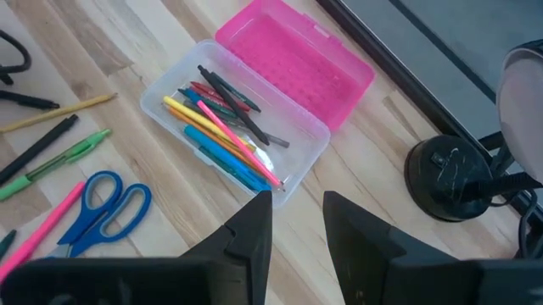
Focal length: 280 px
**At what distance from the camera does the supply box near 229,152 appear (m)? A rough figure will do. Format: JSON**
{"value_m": 0.35}

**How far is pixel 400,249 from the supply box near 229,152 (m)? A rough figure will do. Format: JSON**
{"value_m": 0.31}

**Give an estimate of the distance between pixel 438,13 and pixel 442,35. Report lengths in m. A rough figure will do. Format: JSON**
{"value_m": 0.18}

